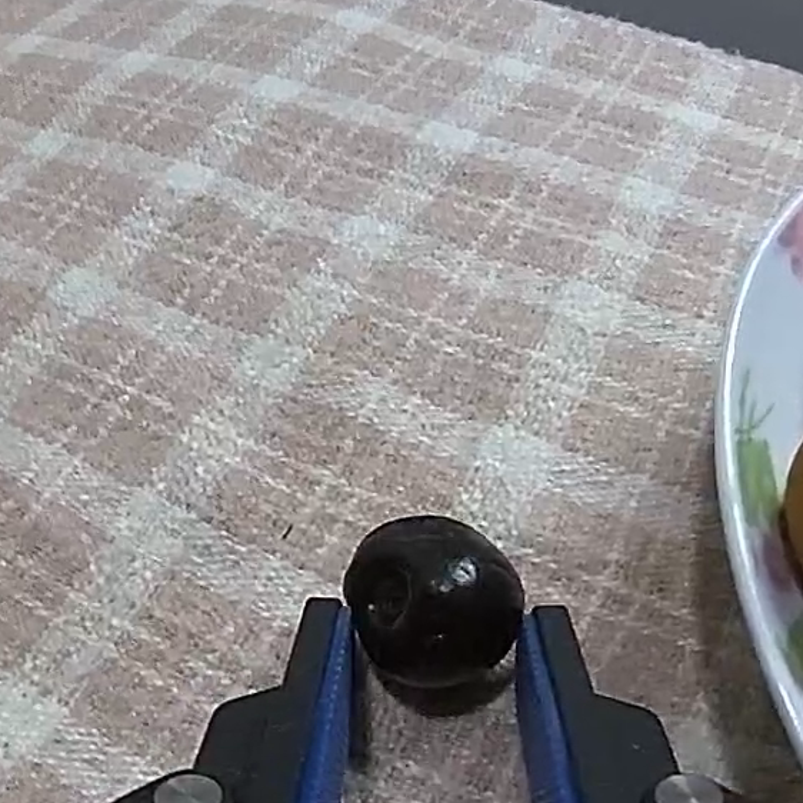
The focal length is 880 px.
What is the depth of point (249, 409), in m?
0.154
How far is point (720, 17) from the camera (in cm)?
37.1
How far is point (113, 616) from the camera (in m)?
0.131
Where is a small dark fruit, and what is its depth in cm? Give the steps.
Pixel: (436, 599)
Edge pixels: (410, 518), (463, 684)
Size in the image = sqrt((463 - 410)^2 + (684 - 518)^2) = 174 px
Real size ≈ 2.4 cm
Depth = focal length * real size / size in the image = 880 * 2.4 / 174 = 12.1 cm
